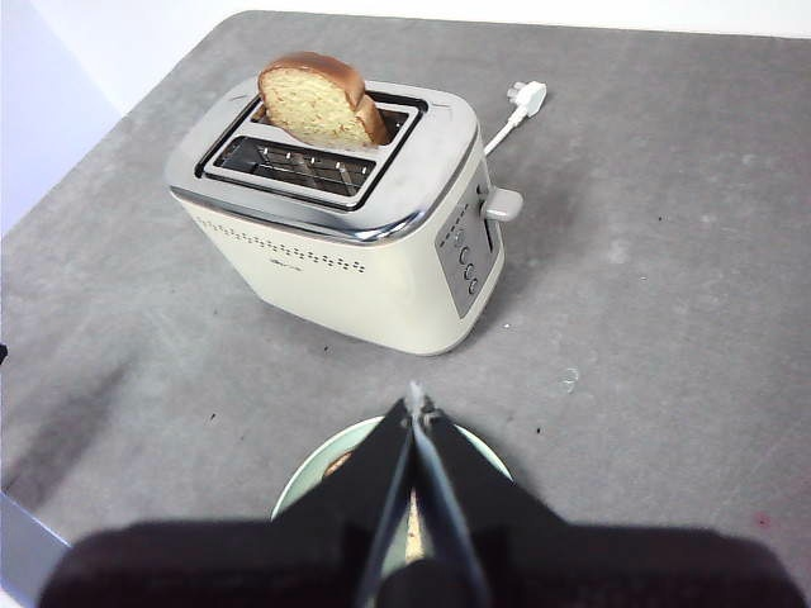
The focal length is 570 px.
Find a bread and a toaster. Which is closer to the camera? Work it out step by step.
Bread: at (313, 94), depth ~ 44.8 cm
Toaster: at (373, 243), depth ~ 38.3 cm
Comparison: 38.3 < 44.8
Closer to the camera: toaster
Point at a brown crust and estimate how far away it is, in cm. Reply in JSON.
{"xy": [338, 72], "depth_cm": 43.0}
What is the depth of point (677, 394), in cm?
44.9
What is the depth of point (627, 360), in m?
0.475
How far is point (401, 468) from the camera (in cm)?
10.0
